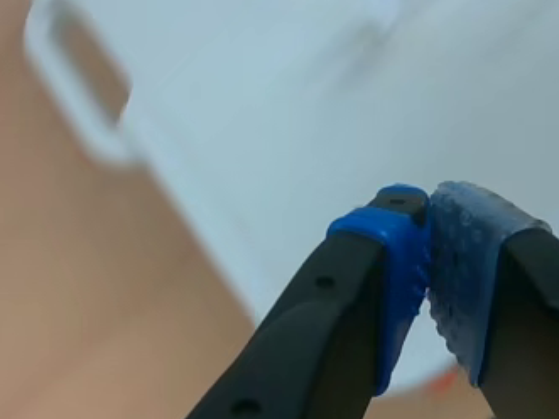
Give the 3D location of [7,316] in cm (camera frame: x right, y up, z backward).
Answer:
(-25.0, -9.9, -65.6)

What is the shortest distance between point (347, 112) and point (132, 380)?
0.367 m

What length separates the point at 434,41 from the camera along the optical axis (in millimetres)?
313

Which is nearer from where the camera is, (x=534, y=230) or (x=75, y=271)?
(x=534, y=230)

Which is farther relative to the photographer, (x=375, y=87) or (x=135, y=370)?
(x=135, y=370)

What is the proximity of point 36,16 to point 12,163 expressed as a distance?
1.017 feet

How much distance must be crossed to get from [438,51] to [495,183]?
7.2 centimetres

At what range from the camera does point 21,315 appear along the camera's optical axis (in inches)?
25.60

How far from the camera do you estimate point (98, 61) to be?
396mm

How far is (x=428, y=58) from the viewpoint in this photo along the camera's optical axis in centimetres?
31.2

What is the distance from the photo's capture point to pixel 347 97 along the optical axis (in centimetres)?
32.4

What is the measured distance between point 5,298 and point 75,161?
5.62 inches

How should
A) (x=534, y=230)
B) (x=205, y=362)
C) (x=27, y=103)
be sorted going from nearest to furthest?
1. (x=534, y=230)
2. (x=205, y=362)
3. (x=27, y=103)

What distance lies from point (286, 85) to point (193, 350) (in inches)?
12.15

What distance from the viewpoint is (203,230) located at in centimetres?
33.6

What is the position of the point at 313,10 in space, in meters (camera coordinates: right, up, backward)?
(0.018, 0.103, -0.341)

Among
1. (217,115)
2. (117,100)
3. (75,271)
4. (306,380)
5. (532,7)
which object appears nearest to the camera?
(306,380)

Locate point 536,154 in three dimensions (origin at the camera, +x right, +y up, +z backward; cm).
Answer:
(11.4, 2.4, -28.3)

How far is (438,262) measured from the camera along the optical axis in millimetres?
124

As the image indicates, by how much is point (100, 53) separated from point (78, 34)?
19mm

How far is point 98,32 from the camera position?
39.2 cm

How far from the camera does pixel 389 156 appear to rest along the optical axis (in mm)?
309
